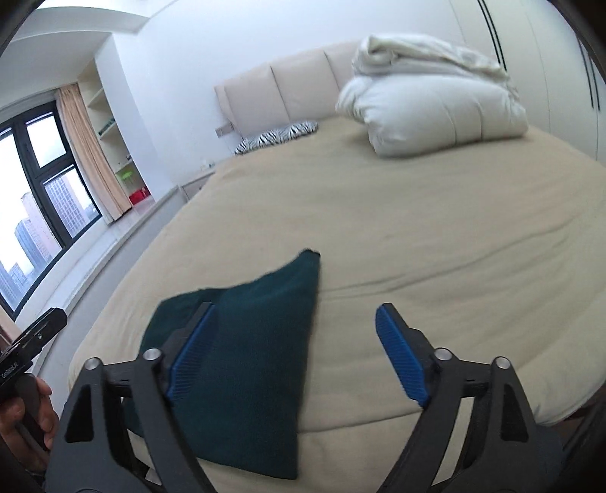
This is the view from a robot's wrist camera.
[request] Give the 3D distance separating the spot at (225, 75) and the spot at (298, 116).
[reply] 717 mm.
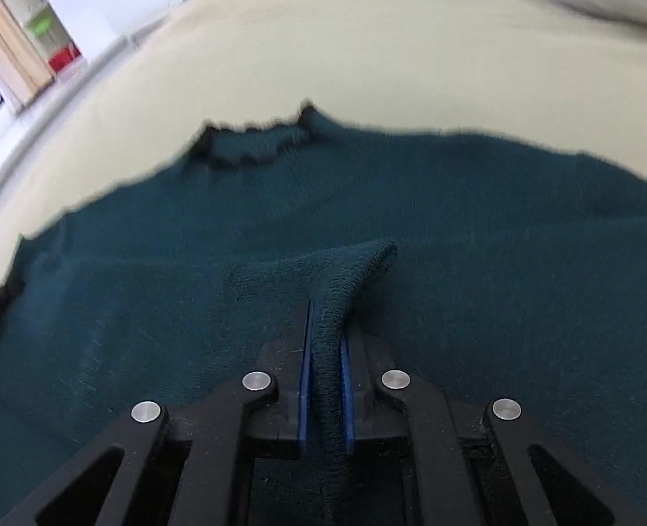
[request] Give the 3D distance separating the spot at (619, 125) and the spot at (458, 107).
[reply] 105 mm.
